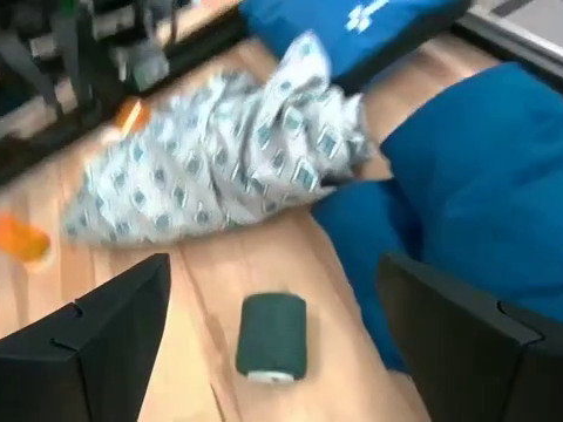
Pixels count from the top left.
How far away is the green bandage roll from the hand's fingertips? Close to 154 mm.
